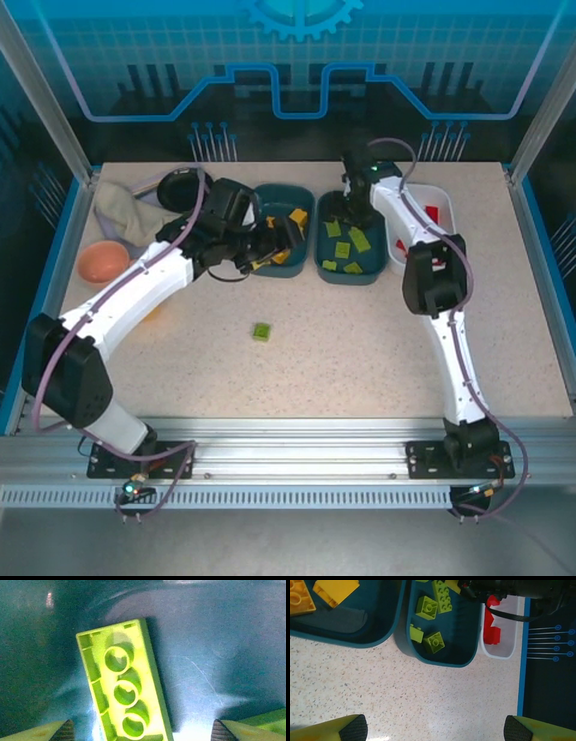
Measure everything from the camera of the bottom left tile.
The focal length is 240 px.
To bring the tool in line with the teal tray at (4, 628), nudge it left.
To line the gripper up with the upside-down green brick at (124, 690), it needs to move 0.008 metres to the left.
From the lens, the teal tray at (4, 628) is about 0.078 metres away.
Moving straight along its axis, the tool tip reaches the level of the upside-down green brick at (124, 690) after 0.022 metres.
